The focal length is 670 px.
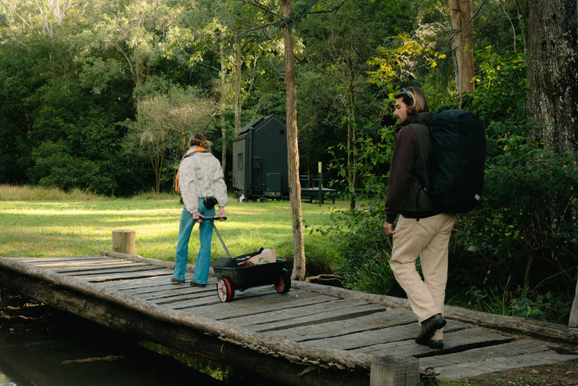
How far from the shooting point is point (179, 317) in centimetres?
630

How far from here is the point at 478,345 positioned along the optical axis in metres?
5.33

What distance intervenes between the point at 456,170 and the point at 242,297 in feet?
10.9

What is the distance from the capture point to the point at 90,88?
42026 millimetres

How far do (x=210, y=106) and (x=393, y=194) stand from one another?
1188 inches

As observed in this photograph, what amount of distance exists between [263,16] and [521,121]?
12.0ft

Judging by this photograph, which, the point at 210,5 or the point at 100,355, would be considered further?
the point at 210,5

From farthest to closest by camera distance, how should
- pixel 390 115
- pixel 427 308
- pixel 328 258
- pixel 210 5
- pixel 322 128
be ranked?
pixel 322 128 → pixel 210 5 → pixel 328 258 → pixel 390 115 → pixel 427 308

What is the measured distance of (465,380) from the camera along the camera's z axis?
437 cm

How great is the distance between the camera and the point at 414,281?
5.15 meters

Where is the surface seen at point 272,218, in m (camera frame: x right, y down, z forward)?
(-0.49, 0.76, 19.71)

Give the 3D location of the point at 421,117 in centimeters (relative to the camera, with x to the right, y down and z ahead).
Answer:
(102, -58, 514)

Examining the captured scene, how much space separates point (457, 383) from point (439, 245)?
119 centimetres

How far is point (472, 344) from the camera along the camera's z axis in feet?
17.5

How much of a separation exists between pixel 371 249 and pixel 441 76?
2079 cm

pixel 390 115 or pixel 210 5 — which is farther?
pixel 210 5

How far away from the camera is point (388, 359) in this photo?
4269mm

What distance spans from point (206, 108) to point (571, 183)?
29.0 meters

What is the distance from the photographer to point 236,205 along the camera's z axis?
2714 cm

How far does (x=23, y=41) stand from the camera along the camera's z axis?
4619 centimetres

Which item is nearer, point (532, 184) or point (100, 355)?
point (532, 184)

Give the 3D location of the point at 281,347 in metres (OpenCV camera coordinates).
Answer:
(-0.05, 1.16, 5.06)

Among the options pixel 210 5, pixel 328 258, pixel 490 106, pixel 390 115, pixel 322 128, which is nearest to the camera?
pixel 390 115
